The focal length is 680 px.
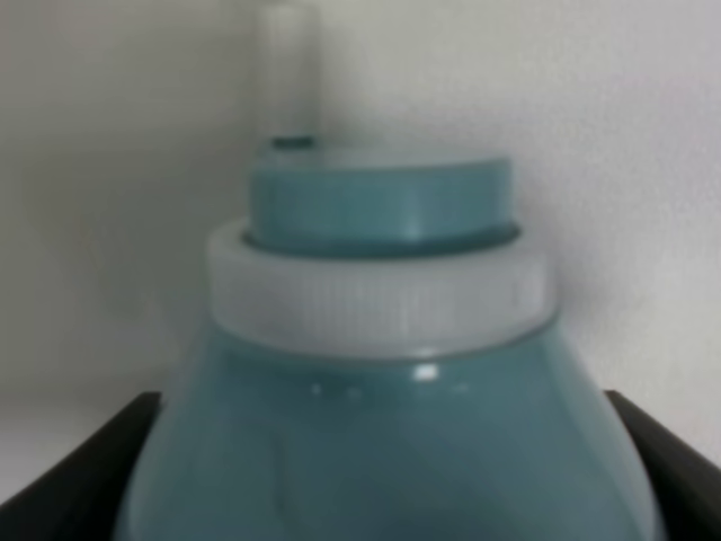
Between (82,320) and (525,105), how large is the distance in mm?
95

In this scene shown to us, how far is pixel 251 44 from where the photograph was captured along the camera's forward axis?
4.82 inches

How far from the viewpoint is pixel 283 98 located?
0.410 feet

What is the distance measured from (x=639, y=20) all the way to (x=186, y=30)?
8.1cm

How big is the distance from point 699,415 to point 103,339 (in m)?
0.122

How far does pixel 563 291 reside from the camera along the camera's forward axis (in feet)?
0.441

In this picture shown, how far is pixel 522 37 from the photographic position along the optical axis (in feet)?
0.405

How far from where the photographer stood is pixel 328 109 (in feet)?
0.412

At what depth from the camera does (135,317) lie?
0.443 feet

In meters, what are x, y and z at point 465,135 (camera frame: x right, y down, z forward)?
(0.020, -0.026, 0.127)

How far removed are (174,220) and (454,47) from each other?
6.1 cm

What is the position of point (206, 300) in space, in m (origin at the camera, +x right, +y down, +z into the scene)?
(-0.030, 0.005, 0.135)

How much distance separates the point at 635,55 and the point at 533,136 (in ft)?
0.074

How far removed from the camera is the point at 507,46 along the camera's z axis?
0.124m

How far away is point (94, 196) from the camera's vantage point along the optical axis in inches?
5.09

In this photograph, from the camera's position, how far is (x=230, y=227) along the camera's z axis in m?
0.131

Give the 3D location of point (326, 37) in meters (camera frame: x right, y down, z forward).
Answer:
(-0.006, -0.043, 0.123)
